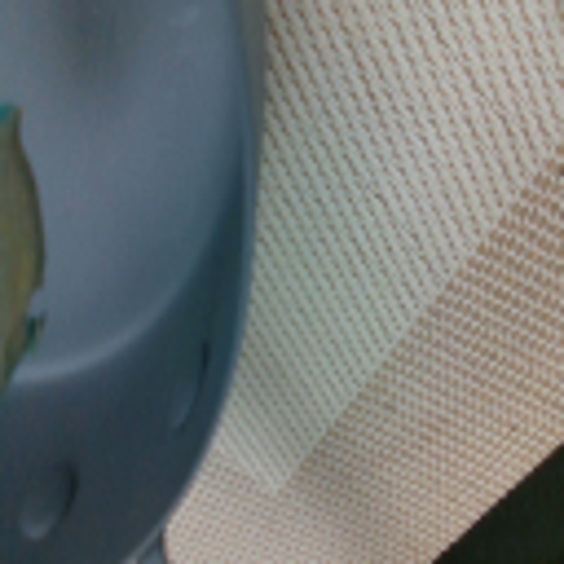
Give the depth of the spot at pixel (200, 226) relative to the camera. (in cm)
~8.0cm

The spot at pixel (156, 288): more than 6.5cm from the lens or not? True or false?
true

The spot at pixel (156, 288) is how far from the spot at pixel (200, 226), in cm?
~1.2cm

